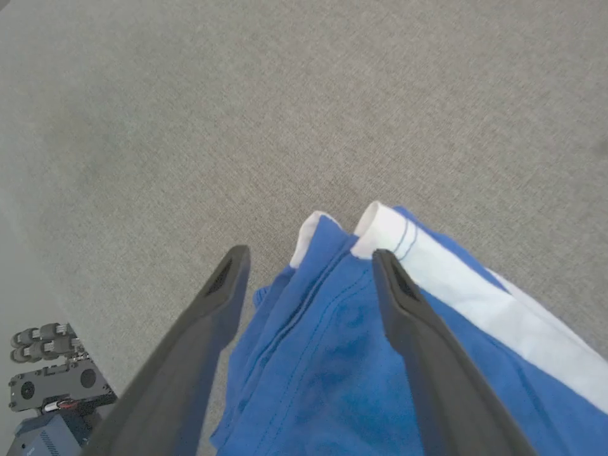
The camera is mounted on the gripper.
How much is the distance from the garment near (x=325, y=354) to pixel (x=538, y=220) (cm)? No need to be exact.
14 centimeters.
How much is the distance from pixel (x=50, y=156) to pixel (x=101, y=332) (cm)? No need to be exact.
16 centimeters.
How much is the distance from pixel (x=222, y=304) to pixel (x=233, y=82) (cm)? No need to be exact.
20 centimeters.
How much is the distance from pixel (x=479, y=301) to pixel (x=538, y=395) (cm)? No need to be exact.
5 centimeters.
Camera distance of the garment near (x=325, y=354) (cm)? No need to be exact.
15 centimeters.
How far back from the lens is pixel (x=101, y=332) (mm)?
216 millimeters.
